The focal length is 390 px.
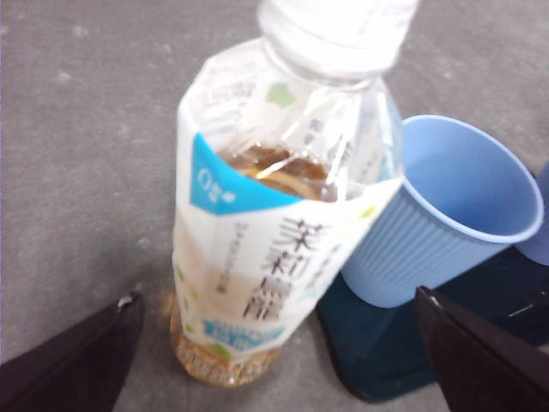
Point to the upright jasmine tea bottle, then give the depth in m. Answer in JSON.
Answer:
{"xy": [274, 258], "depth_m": 0.104}

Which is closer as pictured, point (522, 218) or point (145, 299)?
point (522, 218)

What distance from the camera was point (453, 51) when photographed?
53.4 centimetres

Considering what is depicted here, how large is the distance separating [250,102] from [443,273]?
16.8 centimetres

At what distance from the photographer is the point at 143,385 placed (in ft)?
0.693

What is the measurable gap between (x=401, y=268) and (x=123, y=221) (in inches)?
7.21

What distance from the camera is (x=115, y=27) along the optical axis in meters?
0.398

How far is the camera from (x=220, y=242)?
10.5 cm

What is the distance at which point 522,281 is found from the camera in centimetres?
30.8

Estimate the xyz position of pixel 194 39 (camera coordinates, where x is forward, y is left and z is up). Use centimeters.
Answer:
(41.6, 9.2, 17.7)

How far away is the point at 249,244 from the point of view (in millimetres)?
100

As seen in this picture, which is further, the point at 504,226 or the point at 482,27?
the point at 482,27

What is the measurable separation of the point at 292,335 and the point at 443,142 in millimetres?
150

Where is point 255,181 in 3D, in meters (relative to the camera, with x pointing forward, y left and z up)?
(0.086, 0.006, 0.006)

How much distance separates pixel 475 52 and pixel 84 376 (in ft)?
2.002

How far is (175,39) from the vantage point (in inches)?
16.06

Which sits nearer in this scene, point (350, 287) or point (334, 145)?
point (334, 145)

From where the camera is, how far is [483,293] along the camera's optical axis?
0.292 m
